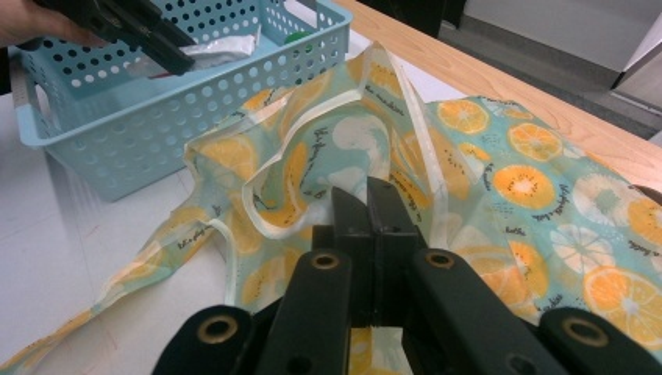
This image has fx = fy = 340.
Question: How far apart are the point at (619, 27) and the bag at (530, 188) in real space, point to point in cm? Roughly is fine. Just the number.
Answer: 141

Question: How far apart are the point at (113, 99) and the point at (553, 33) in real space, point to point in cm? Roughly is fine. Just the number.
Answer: 164

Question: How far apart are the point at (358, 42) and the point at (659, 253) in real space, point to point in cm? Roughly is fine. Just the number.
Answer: 38

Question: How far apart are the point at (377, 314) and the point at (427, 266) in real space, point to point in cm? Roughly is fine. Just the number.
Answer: 2

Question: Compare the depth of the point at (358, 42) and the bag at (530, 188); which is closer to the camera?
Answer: bag at (530, 188)

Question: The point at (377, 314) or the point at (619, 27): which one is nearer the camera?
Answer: point at (377, 314)

